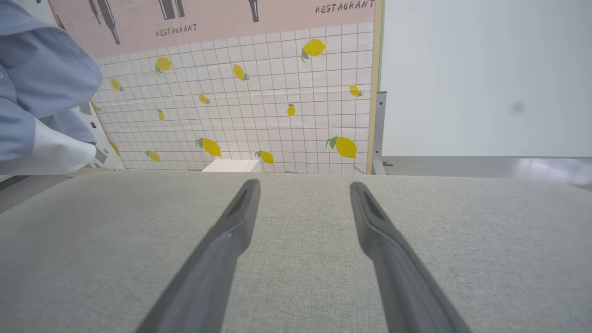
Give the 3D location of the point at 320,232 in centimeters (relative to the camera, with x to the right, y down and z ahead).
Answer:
(2.8, 7.9, 27.5)

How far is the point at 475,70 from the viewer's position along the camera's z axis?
828 mm

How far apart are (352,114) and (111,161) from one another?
1.269m

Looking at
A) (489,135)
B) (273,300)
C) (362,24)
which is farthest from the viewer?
(489,135)

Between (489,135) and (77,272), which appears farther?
(489,135)

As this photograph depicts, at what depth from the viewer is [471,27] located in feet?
2.518

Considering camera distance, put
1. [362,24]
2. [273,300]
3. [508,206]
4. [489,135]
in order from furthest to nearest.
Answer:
[489,135] → [362,24] → [508,206] → [273,300]

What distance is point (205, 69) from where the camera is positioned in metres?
0.852

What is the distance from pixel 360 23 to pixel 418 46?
29.4 centimetres

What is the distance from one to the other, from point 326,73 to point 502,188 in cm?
60.1

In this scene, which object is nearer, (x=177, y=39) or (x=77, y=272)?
(x=77, y=272)

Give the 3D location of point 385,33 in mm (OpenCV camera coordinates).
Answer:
(328, -490, 827)

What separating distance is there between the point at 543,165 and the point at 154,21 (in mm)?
1665

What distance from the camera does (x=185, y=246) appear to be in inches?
10.67

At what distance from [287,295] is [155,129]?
108.7 cm

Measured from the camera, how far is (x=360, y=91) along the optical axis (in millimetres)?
777

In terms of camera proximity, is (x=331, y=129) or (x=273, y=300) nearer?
(x=273, y=300)

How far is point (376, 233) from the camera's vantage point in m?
0.080

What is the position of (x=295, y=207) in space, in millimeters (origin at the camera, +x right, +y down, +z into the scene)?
(-1, 58, 323)

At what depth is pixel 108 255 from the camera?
267 millimetres

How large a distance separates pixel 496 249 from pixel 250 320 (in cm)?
25.5

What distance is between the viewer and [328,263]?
0.768ft

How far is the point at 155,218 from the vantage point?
32.7cm
